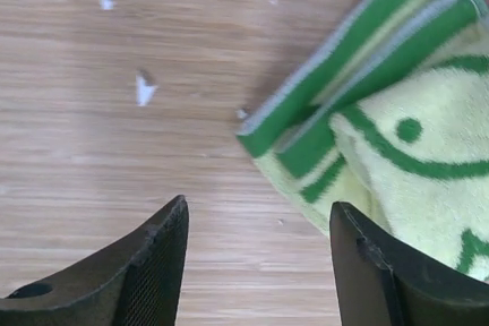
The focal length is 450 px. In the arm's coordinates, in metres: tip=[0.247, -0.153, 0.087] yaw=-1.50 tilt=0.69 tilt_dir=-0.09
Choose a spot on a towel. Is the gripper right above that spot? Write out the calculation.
Towel: pixel (487, 153)
Spot straight below the gripper: (245, 162)
Error right in the image ≈ 0.101 m
Error up in the image ≈ 0.010 m
Image right, in the arm's axes = (cos(yaw), sin(yaw)) = (cos(-1.50), sin(-1.50)) = (0.071, -0.997)
Image up, in the arm's axes = (-sin(yaw), cos(yaw)) = (0.997, 0.071)
Move = error right × image right + error up × image up = 0.101 × (0.071, -0.997) + 0.010 × (0.997, 0.071) = (0.017, -0.100) m
New position = tip + move = (0.247, -0.153) + (0.017, -0.100) = (0.264, -0.253) m
Distance to move = √(0.017² + (-0.100)²) = 0.101 m
Lined up (within 0.02 m)? 0.101 ≥ 0.02, so no
